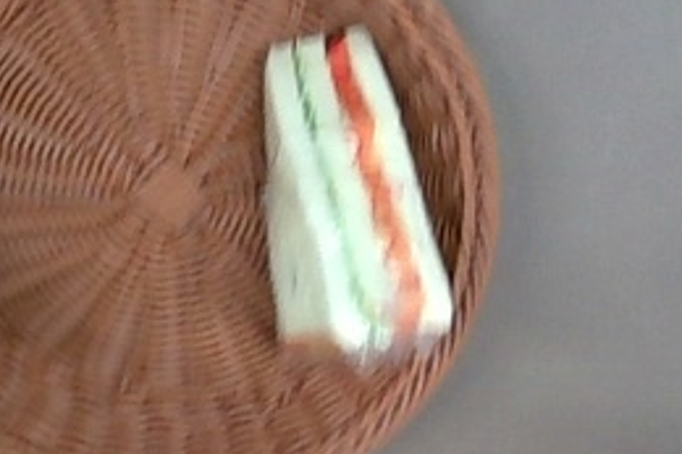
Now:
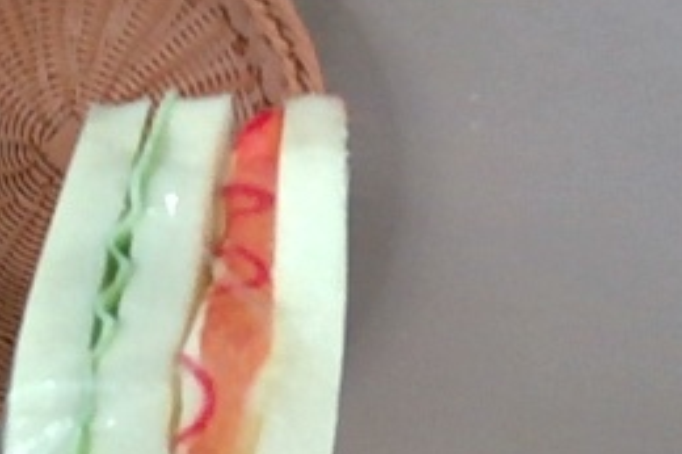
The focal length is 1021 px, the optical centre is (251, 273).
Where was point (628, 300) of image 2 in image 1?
out of view
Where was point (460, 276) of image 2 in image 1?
[588, 304]
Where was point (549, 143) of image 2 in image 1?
out of view
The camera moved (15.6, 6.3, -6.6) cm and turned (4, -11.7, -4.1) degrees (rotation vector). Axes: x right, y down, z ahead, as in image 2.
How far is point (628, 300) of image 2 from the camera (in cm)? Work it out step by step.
In image 1: out of view, so can't triangulate
Depth ≈ 50.5 cm
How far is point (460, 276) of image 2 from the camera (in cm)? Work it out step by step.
In image 1: (588, 304)
Lens distortion: small
With the camera's turn undone = (588, 304) rotated by (-4, 11.7, 4.1) degrees = (836, 417)
Shift in x = 836 − 460 = 376 px
Pixels from centre = 836 − 251 = 585 px
Depth = (focal length × move right − pixels from centre × move ahead) / shift = (1021 × 15.6 − 585 × (-6.6)) / 376 = (15927.6 − (-3861)) / 376 = 19788.6 / 376 = 52.6 cm
